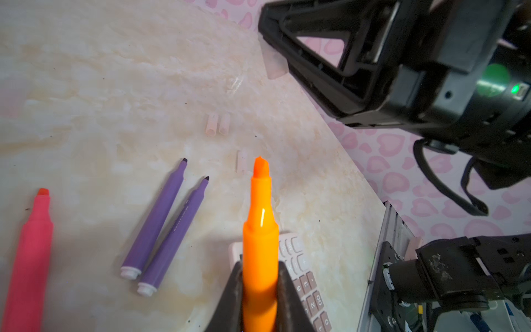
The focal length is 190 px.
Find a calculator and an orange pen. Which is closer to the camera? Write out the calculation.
Calculator: pixel (292, 255), depth ≈ 24.1 cm
Orange pen: pixel (257, 273), depth ≈ 6.7 cm
Depths: 6.7 < 24.1
Closer to the camera: orange pen
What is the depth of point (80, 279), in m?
0.135
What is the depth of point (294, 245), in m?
0.252
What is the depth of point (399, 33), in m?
0.093
